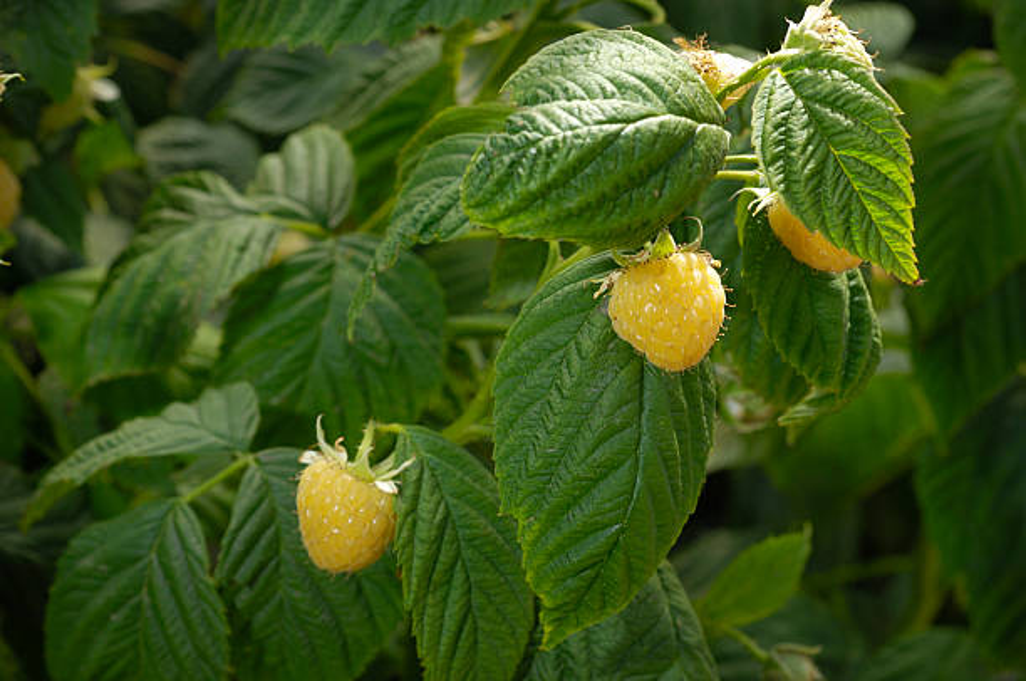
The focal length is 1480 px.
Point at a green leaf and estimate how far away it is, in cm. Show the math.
Location: (592, 452)
Endpoints: (582, 264), (602, 616)
Size in the image = sqrt((602 - 582)^2 + (616 - 264)^2) = 353 px
Physical size ≈ 5.9 cm
Distance from the camera = focal length * physical size / size in the image = 1480 * 5.9 / 353 = 24.7 cm
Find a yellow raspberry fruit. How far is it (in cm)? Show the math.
Location: (346, 505)
Endpoints: (341, 438), (346, 571)
Size in the image = sqrt((346 - 341)^2 + (571 - 438)^2) = 133 px
Physical size ≈ 2.5 cm
Distance from the camera = focal length * physical size / size in the image = 1480 * 2.5 / 133 = 27.8 cm
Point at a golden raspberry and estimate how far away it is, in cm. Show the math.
Location: (669, 309)
Endpoints: (639, 351), (708, 255)
Size in the image = sqrt((708 - 639)^2 + (351 - 255)^2) = 118 px
Physical size ≈ 1.9 cm
Distance from the camera = focal length * physical size / size in the image = 1480 * 1.9 / 118 = 23.8 cm
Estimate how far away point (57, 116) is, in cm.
39.5
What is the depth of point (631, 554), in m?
0.25
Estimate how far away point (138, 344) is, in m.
0.35
